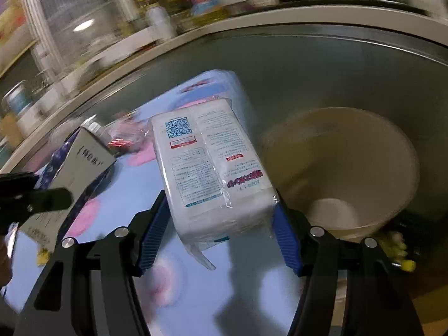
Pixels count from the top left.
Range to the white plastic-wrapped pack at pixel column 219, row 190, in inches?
Relative to the camera, the white plastic-wrapped pack at pixel column 219, row 190 sits at a depth of 3.7 in.
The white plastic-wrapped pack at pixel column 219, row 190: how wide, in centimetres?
The white plastic-wrapped pack at pixel column 219, row 190 is approximately 5.5 cm in width.
